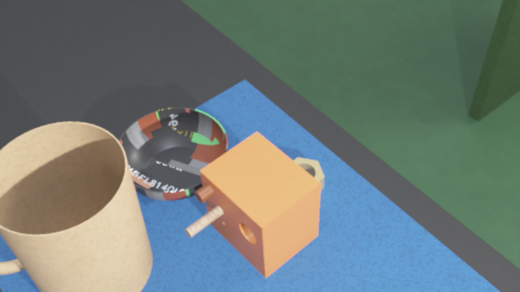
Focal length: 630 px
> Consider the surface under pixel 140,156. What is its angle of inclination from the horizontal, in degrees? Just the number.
37
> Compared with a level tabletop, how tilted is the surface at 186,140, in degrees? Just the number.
32
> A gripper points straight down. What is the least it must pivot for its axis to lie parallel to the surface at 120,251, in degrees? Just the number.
2
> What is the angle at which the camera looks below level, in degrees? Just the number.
49
